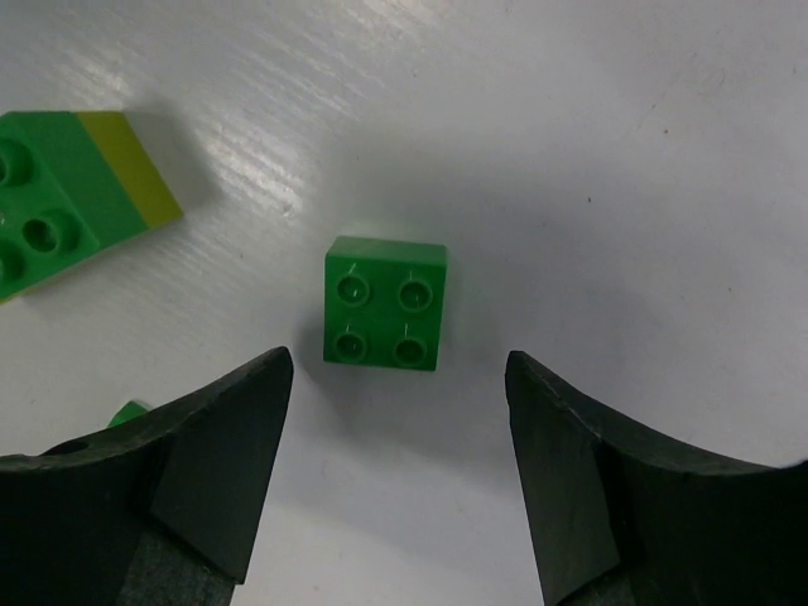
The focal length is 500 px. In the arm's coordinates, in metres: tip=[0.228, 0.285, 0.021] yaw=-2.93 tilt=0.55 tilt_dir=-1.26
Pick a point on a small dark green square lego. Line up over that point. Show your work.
Small dark green square lego: at (385, 303)
Going straight down, the gripper lands at: (396, 362)
Offset right in the image ≈ -0.001 m
Offset up in the image ≈ 0.023 m
Image right, in the arm's axes = (cos(yaw), sin(yaw)) = (cos(-2.93), sin(-2.93)) = (-0.978, -0.210)
Image up, in the arm's axes = (-sin(yaw), cos(yaw)) = (0.210, -0.978)
Move = offset right × image right + offset up × image up = -0.001 × (-0.978, -0.210) + 0.023 × (0.210, -0.978) = (0.006, -0.022) m
New position = tip + move = (0.228, 0.285) + (0.006, -0.022) = (0.234, 0.263) m
Length of the move = √(0.006² + (-0.022)²) = 0.023 m
Lined up to begin with (within 0.02 m)? 0.023 ≥ 0.02, so no
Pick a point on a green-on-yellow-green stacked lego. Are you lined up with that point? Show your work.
Green-on-yellow-green stacked lego: at (63, 202)
Going straight down, the gripper lands at: (396, 362)
Offset right in the image ≈ -0.068 m
Offset up in the image ≈ 0.051 m
Image right, in the arm's axes = (cos(yaw), sin(yaw)) = (cos(-2.93), sin(-2.93)) = (-0.978, -0.210)
Image up, in the arm's axes = (-sin(yaw), cos(yaw)) = (0.210, -0.978)
Move = offset right × image right + offset up × image up = -0.068 × (-0.978, -0.210) + 0.051 × (0.210, -0.978) = (0.077, -0.036) m
New position = tip + move = (0.228, 0.285) + (0.077, -0.036) = (0.305, 0.249) m
Length of the move = √(0.077² + (-0.036)²) = 0.085 m
Lined up (within 0.02 m)? 0.085 ≥ 0.02, so no
